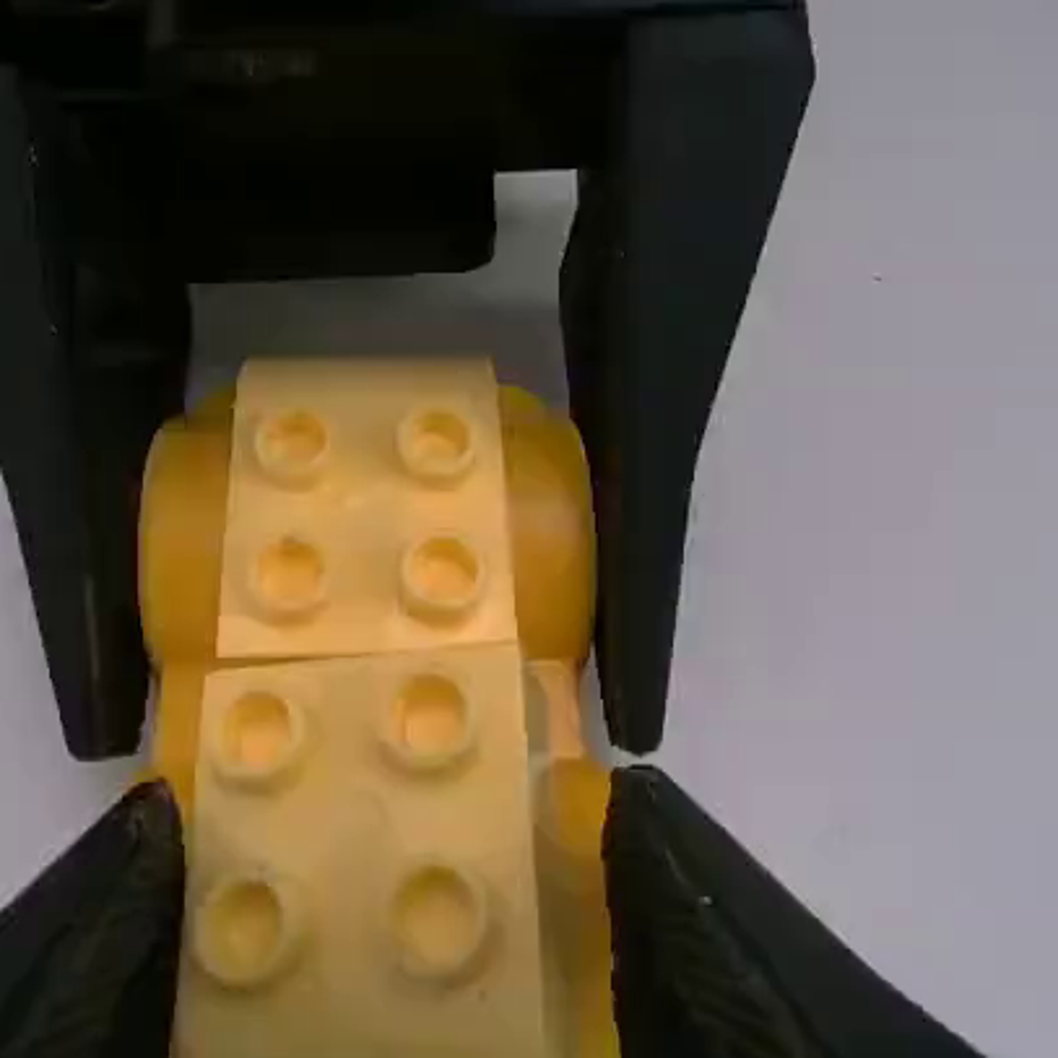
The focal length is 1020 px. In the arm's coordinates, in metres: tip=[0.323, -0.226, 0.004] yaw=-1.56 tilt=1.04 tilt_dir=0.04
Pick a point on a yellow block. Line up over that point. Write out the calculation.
Yellow block: at (365, 801)
Going straight down, the gripper lands at: (399, 828)
Gap right in the image ≈ -0.003 m
Gap up in the image ≈ 0.002 m
Image right, in the arm's axes = (cos(yaw), sin(yaw)) = (cos(-1.56), sin(-1.56)) = (0.011, -1.000)
Image up, in the arm's axes = (-sin(yaw), cos(yaw)) = (1.000, 0.011)
Move = gap right × image right + gap up × image up = -0.003 × (0.011, -1.000) + 0.002 × (1.000, 0.011) = (0.002, 0.003) m
New position = tip + move = (0.323, -0.226) + (0.002, 0.003) = (0.325, -0.223) m
Distance to move = √(0.002² + 0.003²) = 0.004 m
Lined up before moving (within 0.02 m)? 0.004 < 0.02, so yes
